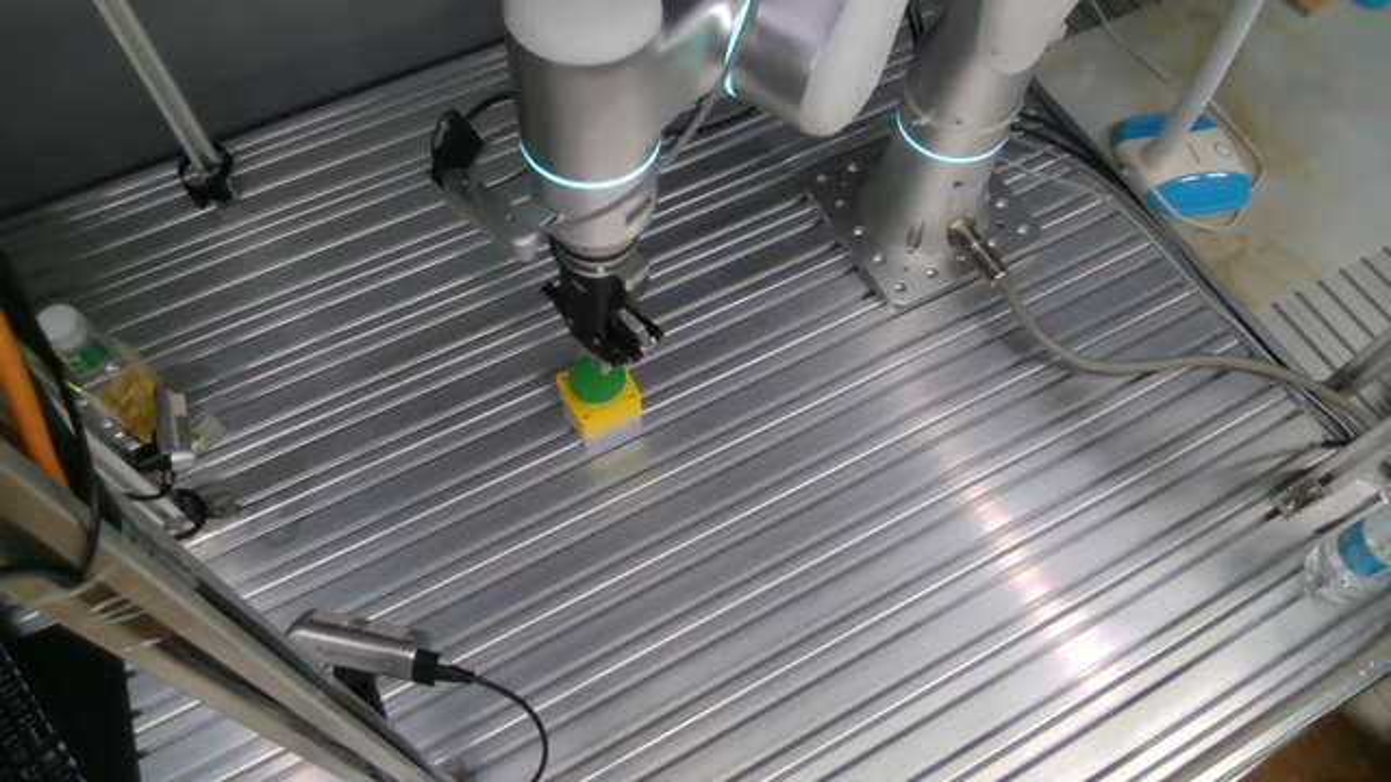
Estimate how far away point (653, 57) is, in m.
0.622
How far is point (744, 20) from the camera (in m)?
0.653
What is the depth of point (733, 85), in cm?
68.8
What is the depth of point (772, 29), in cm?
64.8
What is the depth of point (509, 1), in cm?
58.1
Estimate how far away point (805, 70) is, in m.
0.647
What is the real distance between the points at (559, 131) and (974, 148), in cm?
57.7
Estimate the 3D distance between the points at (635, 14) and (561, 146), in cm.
11.1
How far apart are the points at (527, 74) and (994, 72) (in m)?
0.539
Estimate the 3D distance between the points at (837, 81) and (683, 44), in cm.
10.2
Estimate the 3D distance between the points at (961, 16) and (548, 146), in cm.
47.8
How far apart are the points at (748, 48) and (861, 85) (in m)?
0.079
